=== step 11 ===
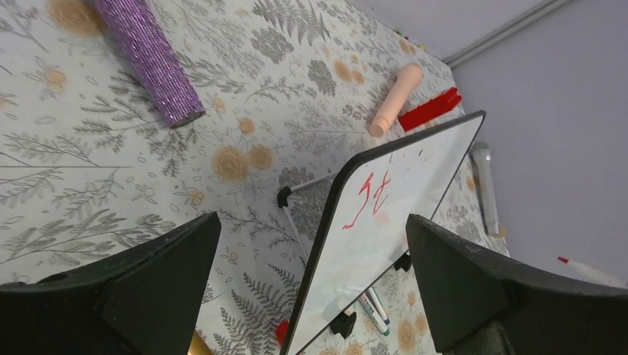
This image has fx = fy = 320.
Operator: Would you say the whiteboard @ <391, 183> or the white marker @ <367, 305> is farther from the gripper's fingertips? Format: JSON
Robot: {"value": "white marker"}
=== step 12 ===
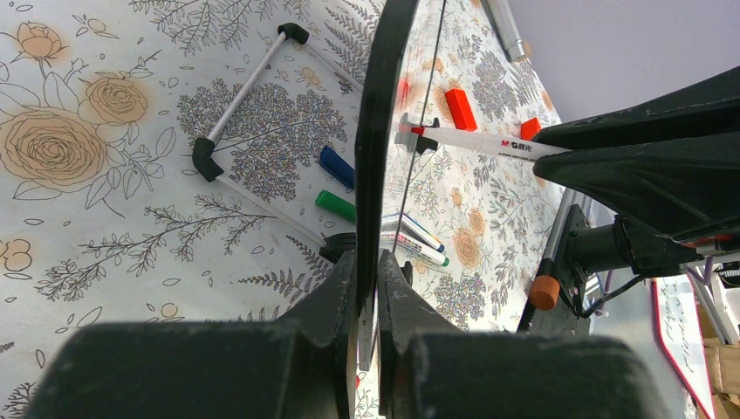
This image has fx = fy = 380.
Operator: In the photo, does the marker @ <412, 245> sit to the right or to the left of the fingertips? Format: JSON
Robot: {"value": "right"}
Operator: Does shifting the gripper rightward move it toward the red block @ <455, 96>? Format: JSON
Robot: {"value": true}
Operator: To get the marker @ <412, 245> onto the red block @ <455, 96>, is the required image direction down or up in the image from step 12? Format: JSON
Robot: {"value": "up"}
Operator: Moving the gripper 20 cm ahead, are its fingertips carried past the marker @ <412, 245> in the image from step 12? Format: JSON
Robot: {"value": true}
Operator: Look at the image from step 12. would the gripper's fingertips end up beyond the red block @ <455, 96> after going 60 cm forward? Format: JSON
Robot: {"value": true}
